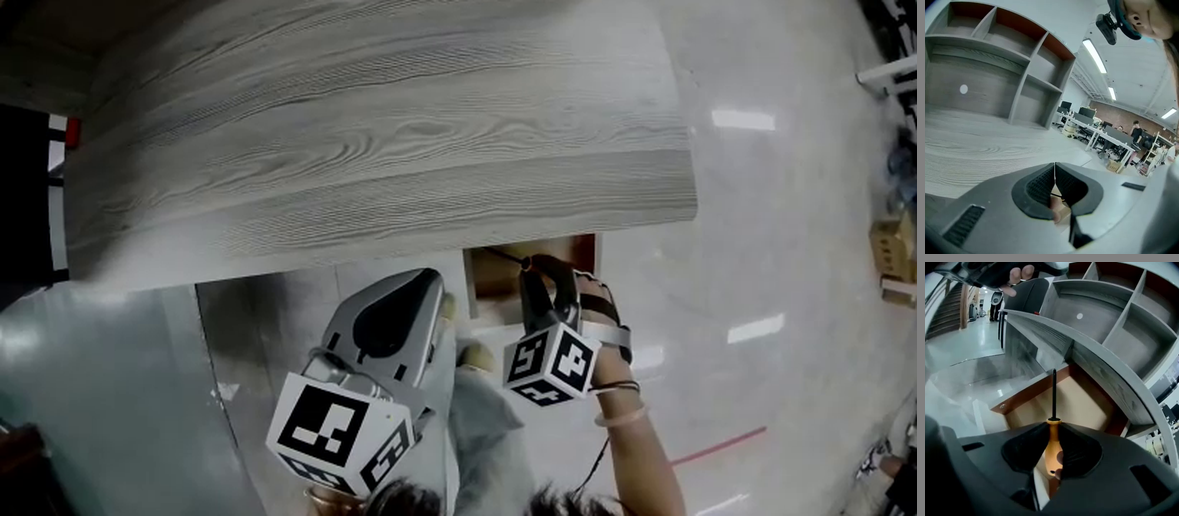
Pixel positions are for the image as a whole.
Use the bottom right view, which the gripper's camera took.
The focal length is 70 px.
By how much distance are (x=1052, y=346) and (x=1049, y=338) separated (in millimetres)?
21

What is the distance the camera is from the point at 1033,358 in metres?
0.753

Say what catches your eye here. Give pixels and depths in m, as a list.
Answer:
- drawer (1089, 406): 0.175 m
- screwdriver (1053, 433): 0.102 m

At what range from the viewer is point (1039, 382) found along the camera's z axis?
0.146 metres

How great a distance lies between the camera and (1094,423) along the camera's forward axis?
0.517ft

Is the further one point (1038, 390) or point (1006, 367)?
point (1006, 367)

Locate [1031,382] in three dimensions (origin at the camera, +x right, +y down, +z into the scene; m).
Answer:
(-0.038, -0.012, 0.136)

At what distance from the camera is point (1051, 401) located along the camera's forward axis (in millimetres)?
180

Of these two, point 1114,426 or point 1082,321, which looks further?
point 1082,321

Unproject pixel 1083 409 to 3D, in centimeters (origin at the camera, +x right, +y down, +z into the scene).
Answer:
(7.7, 5.2, 17.2)

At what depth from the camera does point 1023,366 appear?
27.43 inches

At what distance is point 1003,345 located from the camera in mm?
695

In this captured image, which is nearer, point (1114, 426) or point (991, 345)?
point (1114, 426)

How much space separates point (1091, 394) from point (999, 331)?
1.224 meters

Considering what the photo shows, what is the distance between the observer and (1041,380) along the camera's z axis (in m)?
0.141

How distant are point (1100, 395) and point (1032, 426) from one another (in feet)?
0.643

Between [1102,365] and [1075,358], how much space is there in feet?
0.214

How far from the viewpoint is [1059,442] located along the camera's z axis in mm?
101
